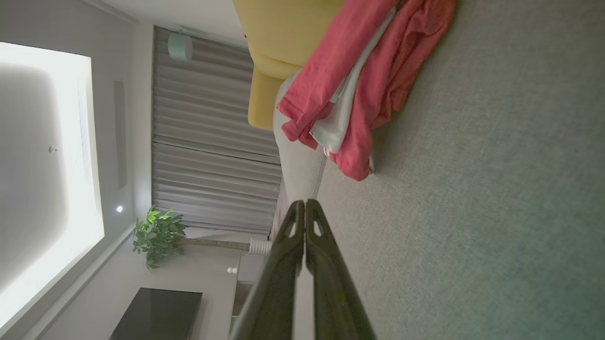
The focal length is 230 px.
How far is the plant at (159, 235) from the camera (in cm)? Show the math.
Physical size ≈ 71.5 cm
Endpoints: (156, 268), (161, 215)
Apparent size = √((161 - 156)² + (268 - 215)²) = 53 px
Depth = focal length × physical size / apparent size = 230 × 71.5 / 53 = 310.3 cm
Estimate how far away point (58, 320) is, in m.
2.15
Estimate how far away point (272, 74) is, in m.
2.14
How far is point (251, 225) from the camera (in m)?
4.16
